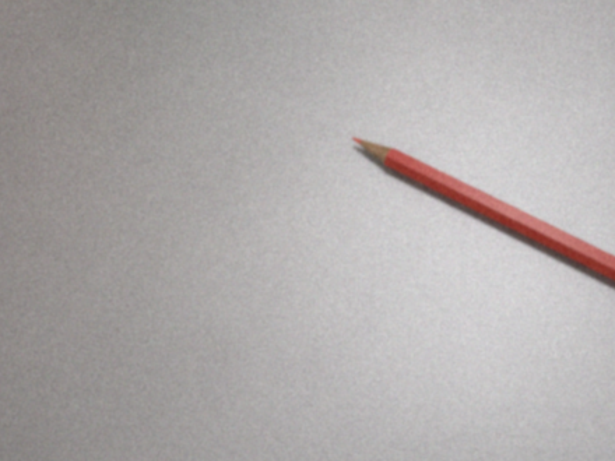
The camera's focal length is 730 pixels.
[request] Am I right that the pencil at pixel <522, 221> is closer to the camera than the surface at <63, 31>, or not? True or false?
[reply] true
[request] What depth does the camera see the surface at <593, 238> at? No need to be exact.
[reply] 11 inches
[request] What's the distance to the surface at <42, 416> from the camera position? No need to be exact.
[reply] 12 inches
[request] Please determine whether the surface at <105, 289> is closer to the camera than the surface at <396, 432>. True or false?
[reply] false
